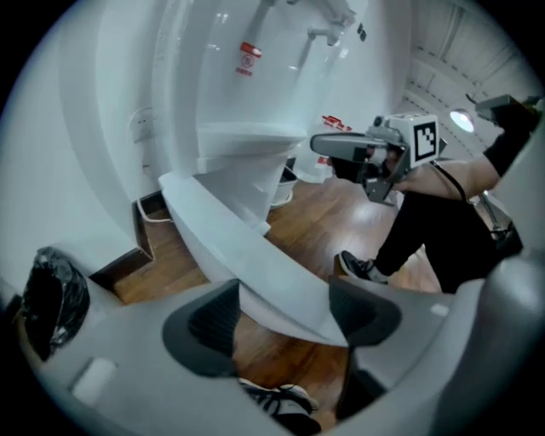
**Question:** Quick one: depth of the spot at [380, 183]? A rough figure will do.
**Answer:** ~7 inches.

**Question:** Which is farther away in this picture, the spot at [247, 163] or the spot at [299, 245]?
**Answer:** The spot at [299, 245].

**Question:** Estimate the distance between the camera and the spot at [322, 186]. A rough figure will do.
**Answer:** ~36 inches.

**Question:** Camera-to-spot at [321, 180] range? A rough figure will do.
**Answer:** ~37 inches.

**Question:** The spot at [273, 140] — depth? A rough figure will do.
**Answer:** ~7 inches.

**Question:** Depth estimate for the spot at [353, 180], please. A rough figure will do.
**Answer:** ~8 inches.

